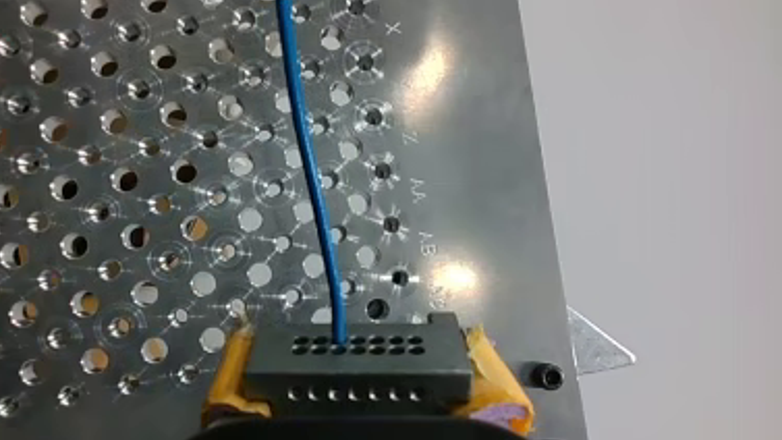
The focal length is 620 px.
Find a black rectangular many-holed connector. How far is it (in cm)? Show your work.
Pixel: (399, 372)
Edge pixels: (247, 364), (469, 364)
Size in the image = 469 - 247 = 222 px
Actual size ~ 4.1 cm
Depth = focal length * actual size / size in the image = 620 * 4.1 / 222 = 11.5 cm
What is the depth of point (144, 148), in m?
0.217
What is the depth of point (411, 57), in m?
0.230
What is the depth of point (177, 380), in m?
0.218
